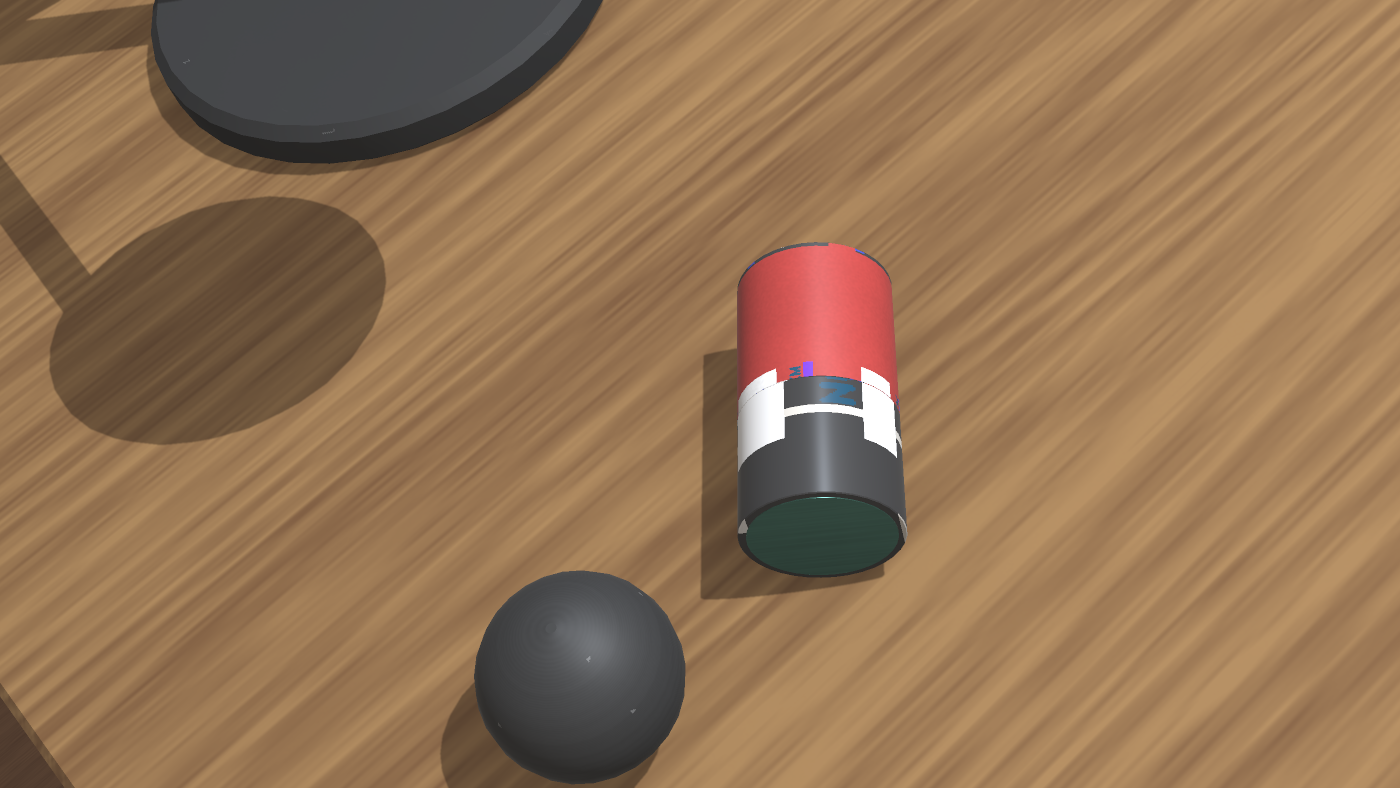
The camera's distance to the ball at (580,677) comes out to 32.2 cm.
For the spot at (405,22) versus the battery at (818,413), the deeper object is the spot at (405,22).
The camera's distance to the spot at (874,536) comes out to 35.1 cm.
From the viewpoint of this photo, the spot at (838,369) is 35.5 cm away.
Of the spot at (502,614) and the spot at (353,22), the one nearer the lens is the spot at (502,614).
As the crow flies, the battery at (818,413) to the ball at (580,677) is 6.9 cm.
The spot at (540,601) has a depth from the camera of 33.1 cm.
